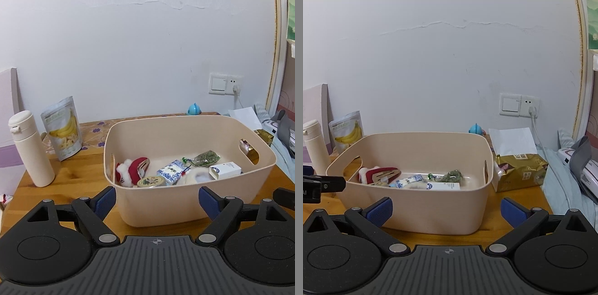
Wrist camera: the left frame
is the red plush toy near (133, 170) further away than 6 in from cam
yes
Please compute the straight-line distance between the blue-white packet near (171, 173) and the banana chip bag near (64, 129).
Best guess: 29.9 cm.
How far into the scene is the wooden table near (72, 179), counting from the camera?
Roughly 37.1 cm.
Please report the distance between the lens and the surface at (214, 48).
Close to 54.7 cm.
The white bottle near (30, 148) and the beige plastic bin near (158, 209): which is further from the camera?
The white bottle is the more distant one.
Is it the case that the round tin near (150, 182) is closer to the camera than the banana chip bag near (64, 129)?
yes
